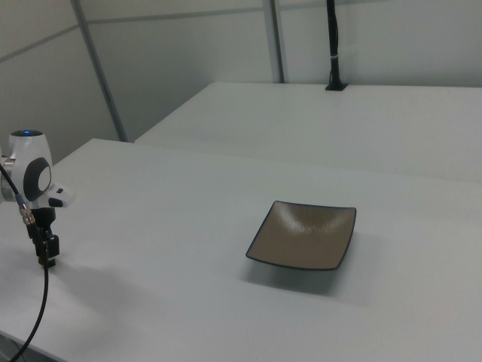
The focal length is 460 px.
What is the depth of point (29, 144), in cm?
100.8
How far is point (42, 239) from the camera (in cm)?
113.7
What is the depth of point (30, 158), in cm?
98.7
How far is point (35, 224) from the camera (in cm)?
110.5
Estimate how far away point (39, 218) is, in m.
1.102
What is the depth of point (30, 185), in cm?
96.3
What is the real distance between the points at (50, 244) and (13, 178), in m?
0.230
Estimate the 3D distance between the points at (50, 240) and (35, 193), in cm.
17.2
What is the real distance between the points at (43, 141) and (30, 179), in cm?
11.9
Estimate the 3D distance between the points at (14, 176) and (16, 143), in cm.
9.2
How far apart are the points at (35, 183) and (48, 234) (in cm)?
19.8
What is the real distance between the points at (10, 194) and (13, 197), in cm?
0.9
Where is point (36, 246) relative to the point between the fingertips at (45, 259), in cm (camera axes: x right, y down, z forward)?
-2.5, -3.3, 0.3
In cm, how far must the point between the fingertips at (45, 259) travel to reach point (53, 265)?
4.4
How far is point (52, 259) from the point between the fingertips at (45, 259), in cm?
5.1
